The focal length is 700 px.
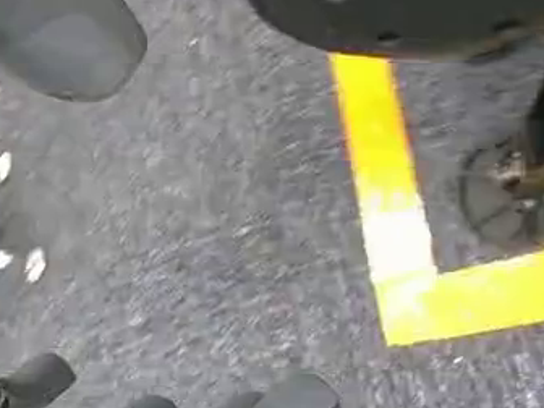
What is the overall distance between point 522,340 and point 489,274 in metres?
0.07

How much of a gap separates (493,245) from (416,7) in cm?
53.7

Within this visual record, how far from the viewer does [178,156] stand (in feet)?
3.11

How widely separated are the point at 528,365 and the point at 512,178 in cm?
17.1

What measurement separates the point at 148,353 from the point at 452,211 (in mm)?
426

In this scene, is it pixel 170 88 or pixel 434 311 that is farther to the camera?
pixel 170 88

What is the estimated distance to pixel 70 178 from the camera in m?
1.06

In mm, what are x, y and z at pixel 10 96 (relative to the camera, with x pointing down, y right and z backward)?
(-191, -460, -1184)

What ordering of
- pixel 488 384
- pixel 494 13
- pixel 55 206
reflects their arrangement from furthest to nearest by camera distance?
pixel 55 206 → pixel 488 384 → pixel 494 13

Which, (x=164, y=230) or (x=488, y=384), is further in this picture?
(x=164, y=230)

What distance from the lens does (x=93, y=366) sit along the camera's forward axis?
96.1cm

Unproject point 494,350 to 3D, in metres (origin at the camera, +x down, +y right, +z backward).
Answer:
(0.137, 0.202, -0.690)

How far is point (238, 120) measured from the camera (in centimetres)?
90.5

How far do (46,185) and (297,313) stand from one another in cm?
50.4

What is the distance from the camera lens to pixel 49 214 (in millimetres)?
1068

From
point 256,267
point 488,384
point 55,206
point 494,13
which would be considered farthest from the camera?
point 55,206

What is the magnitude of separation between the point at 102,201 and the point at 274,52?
0.33 m

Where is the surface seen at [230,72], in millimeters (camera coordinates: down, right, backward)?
(-172, -57, -927)

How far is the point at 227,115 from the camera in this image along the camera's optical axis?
3.001ft

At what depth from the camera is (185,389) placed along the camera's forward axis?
869mm

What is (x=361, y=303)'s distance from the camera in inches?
30.28

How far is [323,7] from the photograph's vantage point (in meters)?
0.20
